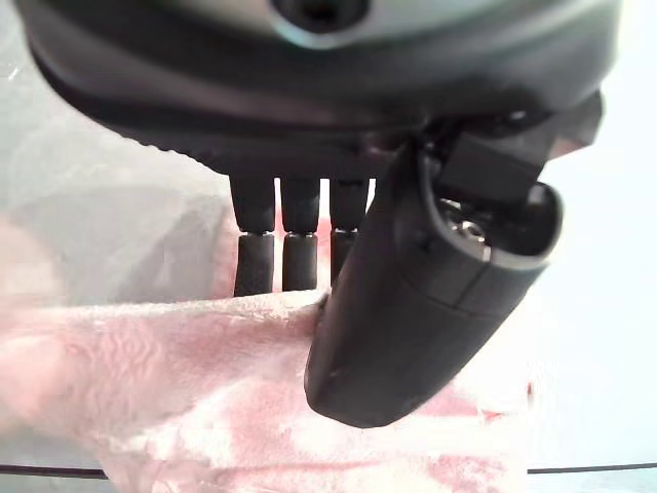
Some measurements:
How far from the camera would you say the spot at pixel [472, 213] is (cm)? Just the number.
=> 5.7
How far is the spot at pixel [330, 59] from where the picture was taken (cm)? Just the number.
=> 4.0
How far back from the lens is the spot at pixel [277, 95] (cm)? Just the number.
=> 4.5
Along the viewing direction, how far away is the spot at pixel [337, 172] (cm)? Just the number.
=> 7.8
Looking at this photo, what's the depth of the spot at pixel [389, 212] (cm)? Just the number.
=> 6.0
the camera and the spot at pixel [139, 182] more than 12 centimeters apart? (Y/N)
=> Y
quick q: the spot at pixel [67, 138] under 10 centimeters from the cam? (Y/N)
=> N
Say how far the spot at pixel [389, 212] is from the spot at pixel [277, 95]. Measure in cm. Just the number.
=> 2.8
